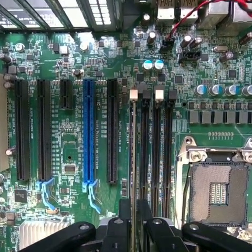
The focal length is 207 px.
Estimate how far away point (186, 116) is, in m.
0.182
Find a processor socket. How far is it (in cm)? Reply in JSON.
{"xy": [220, 191], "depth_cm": 18.4}
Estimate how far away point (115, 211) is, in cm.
19.1
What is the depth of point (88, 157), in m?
0.181
